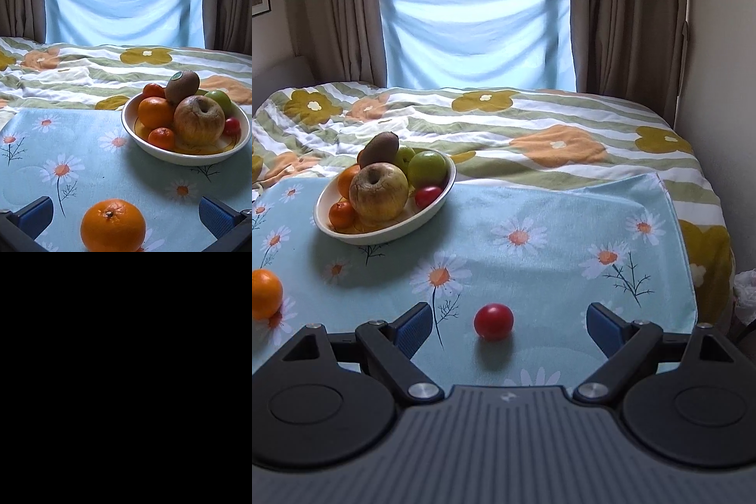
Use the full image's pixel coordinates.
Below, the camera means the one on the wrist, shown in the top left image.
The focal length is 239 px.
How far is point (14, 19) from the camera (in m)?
1.34
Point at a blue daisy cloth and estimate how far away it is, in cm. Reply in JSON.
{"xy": [97, 172], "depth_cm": 30.8}
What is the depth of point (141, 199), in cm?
27.1
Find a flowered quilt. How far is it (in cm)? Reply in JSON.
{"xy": [65, 73], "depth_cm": 102.3}
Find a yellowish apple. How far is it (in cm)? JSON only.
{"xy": [198, 121], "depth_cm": 29.0}
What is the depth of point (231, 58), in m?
1.10
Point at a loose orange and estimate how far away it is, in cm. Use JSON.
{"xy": [112, 228], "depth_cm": 19.2}
